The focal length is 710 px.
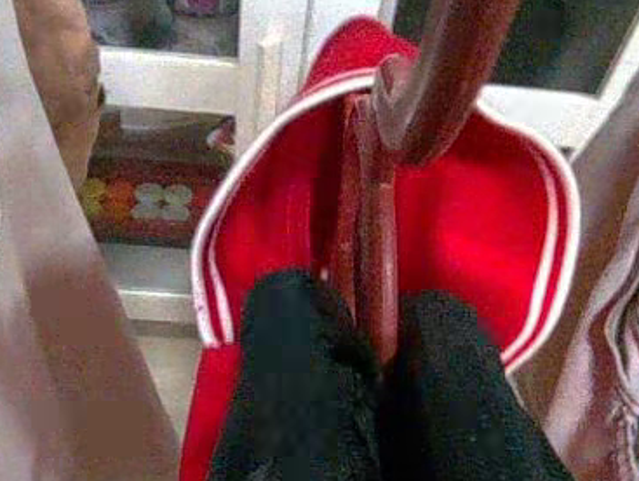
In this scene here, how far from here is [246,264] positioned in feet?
0.442

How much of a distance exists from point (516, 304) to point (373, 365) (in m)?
0.061

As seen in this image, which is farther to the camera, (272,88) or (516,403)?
(272,88)

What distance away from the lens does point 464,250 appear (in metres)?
0.130

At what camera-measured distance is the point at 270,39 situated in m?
0.630

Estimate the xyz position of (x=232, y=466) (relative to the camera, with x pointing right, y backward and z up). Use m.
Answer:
(-0.008, -0.063, -0.020)

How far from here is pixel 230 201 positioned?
12.7cm

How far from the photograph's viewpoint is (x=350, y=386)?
0.221 feet

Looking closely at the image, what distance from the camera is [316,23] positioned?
2.037 ft

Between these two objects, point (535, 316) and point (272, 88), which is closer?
point (535, 316)

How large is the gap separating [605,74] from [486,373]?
752 millimetres

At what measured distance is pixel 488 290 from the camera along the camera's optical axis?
0.423 ft

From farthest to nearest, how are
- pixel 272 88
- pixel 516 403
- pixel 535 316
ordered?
1. pixel 272 88
2. pixel 535 316
3. pixel 516 403

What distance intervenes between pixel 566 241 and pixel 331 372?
0.221ft

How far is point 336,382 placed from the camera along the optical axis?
67mm

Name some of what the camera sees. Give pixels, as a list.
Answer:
- red hanger [458, 2]

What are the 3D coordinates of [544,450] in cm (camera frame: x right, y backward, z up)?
(2.1, -6.6, -2.0)
